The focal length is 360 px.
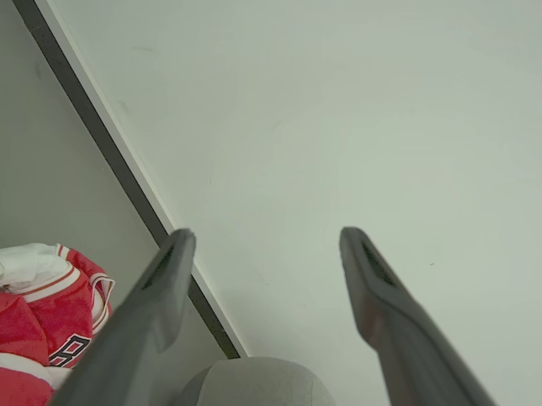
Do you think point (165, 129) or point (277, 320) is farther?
point (277, 320)

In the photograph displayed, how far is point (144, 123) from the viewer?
0.71 m

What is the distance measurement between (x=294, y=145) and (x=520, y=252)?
0.53 m

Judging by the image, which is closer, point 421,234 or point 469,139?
point 469,139

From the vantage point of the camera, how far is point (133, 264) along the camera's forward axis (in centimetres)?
75.6

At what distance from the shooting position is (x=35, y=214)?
0.56m

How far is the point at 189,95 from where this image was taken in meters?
0.67

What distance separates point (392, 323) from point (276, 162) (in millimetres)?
656

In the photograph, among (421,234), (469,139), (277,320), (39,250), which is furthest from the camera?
(277,320)

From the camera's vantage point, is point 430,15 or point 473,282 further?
point 473,282

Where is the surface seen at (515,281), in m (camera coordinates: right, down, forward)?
(0.542, 0.176, 0.800)

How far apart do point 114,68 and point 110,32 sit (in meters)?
0.06

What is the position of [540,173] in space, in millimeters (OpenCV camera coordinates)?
(501, -55, 674)

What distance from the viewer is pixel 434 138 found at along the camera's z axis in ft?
2.18

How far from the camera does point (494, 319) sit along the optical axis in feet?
2.82

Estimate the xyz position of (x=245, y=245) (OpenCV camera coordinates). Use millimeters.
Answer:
(-59, 100, 833)

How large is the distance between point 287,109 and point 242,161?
0.14 meters

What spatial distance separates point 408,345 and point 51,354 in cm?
46.9

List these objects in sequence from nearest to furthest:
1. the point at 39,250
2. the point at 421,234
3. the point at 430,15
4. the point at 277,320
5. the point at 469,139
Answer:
the point at 39,250 → the point at 430,15 → the point at 469,139 → the point at 421,234 → the point at 277,320

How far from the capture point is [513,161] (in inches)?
26.33

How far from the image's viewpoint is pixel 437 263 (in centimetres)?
79.8

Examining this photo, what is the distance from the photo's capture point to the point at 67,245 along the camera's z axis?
1.997 ft

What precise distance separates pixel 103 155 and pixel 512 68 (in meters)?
0.77
